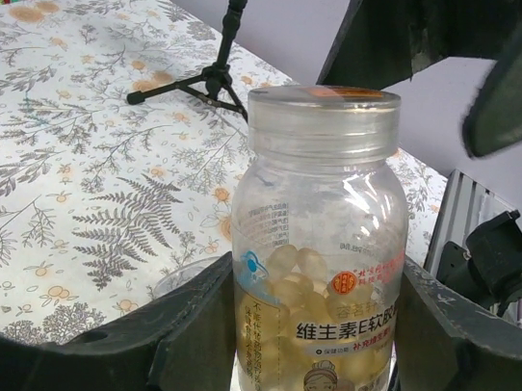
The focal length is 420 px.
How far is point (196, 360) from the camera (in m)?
0.092
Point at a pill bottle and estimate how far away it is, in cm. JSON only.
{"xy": [321, 204], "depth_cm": 9.8}
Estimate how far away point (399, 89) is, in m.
0.752
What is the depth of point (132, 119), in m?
0.541
